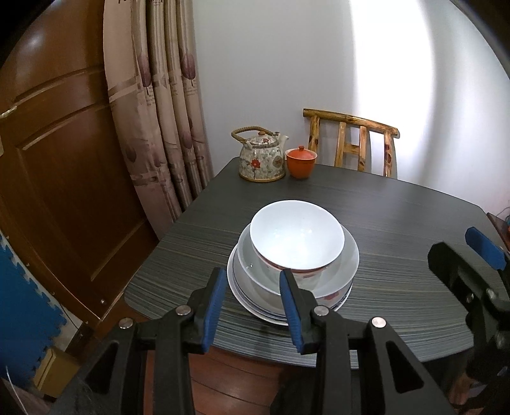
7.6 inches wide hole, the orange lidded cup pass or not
yes
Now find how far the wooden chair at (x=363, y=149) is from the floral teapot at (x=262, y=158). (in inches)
17.9 inches
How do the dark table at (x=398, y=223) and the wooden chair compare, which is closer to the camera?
the dark table
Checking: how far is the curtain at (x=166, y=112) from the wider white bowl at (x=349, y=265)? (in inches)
31.3 inches
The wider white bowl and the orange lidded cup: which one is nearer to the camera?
the wider white bowl
